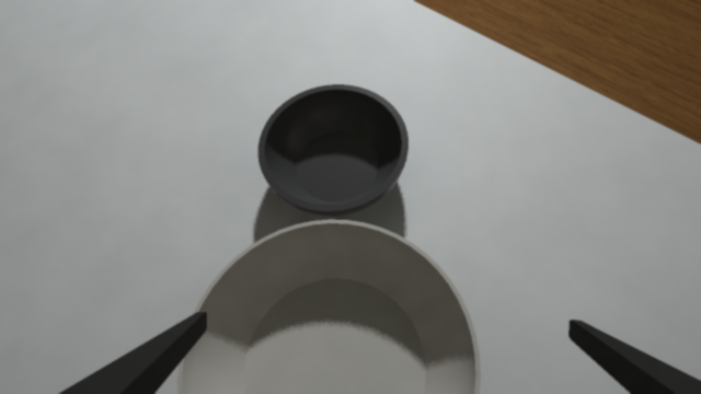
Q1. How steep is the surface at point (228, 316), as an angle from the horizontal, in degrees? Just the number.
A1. 53

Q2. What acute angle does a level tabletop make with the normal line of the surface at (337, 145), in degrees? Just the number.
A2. 90

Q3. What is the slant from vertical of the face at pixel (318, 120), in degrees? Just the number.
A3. 42

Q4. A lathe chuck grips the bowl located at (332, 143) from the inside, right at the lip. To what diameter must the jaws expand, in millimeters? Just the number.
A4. 83

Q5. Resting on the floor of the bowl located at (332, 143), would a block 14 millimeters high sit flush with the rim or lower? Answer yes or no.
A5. yes

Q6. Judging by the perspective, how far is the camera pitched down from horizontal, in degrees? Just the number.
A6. 62

